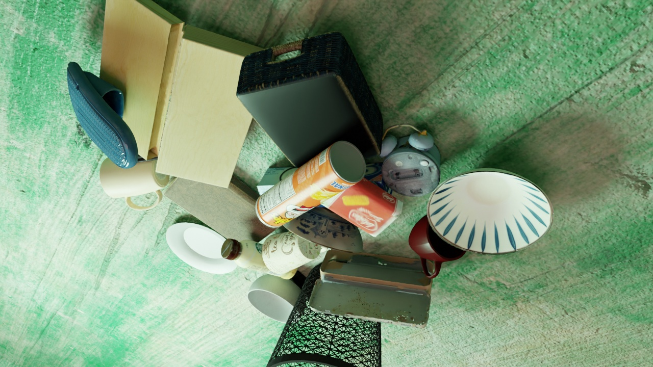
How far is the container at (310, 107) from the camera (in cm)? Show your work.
Endpoints: (241, 103), (362, 71)
Physical span ≈ 17.2 cm
Span in the image = √((362 − 241)² + (103 − 71)²) = 125 px
Focal length ≈ 470 px
Distance from the camera = focal length × physical span ÷ span in the image = 470 × 17.2 ÷ 125 = 64.7 cm
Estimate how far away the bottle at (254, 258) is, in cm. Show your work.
Endpoints: (221, 250), (296, 270)
Physical span ≈ 15.7 cm
Span in the image = √((296 − 221)² + (270 − 250)²) = 78 px
Distance from the camera = focal length × physical span ÷ span in the image = 470 × 15.7 ÷ 78 = 94.6 cm
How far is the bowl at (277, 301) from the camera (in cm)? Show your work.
Endpoints: (251, 284), (294, 305)
Physical span ≈ 10.9 cm
Span in the image = √((294 − 251)² + (305 − 284)²) = 48 px
Distance from the camera = focal length × physical span ÷ span in the image = 470 × 10.9 ÷ 48 = 106.7 cm
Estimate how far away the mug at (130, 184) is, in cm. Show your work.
Endpoints: (99, 179), (170, 179)
Physical span ≈ 13.5 cm
Span in the image = 170 − 99 = 71 px
Distance from the camera = focal length × physical span ÷ span in the image = 470 × 13.5 ÷ 71 = 89.4 cm
